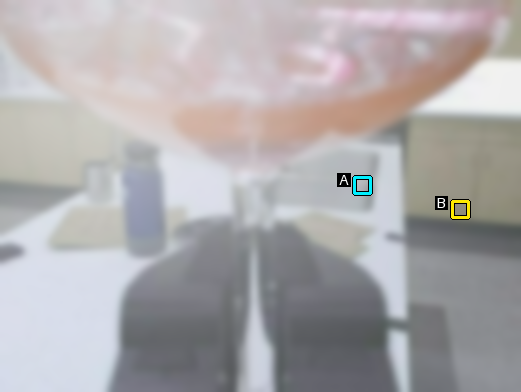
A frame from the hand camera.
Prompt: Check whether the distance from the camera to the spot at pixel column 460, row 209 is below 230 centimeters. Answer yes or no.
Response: no

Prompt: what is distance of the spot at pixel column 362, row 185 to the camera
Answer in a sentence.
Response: The depth is 165 centimeters.

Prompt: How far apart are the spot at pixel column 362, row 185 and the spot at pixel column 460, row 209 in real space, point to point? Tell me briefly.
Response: Estimated: 196 centimeters.

